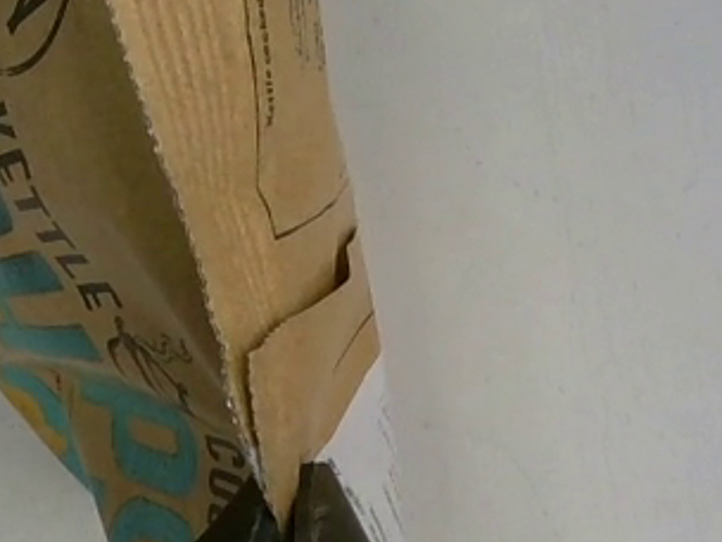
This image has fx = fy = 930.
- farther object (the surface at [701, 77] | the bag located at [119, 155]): surface at [701, 77]
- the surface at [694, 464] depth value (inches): 17.4
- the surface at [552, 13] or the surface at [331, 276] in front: surface at [331, 276]
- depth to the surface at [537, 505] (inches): 16.2
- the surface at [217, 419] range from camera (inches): 5.4
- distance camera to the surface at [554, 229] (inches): 17.3
